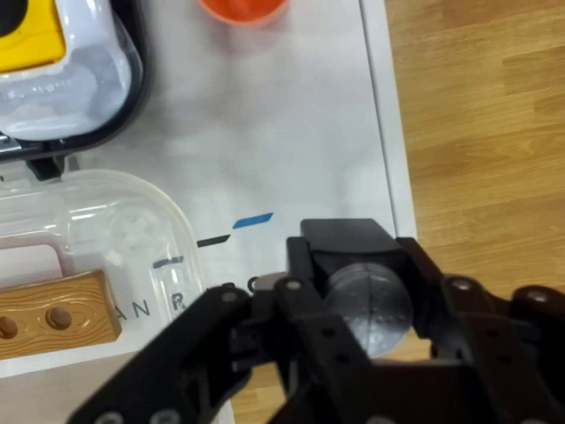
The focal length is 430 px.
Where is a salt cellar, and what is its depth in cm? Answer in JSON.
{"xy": [369, 305], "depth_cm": 13.6}
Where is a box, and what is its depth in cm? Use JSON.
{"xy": [126, 228], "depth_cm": 22.3}
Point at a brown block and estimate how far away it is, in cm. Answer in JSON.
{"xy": [10, 321], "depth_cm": 22.9}
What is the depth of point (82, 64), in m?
0.163
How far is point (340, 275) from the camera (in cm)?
13.9
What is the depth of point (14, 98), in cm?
16.6
